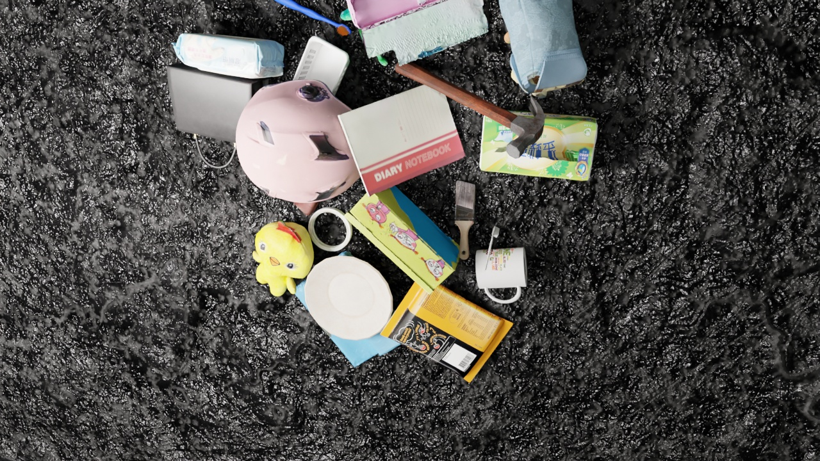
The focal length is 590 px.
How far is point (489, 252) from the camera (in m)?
1.056
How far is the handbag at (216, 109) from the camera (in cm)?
117.2
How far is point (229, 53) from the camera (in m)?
1.060
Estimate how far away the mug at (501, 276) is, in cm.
112.3
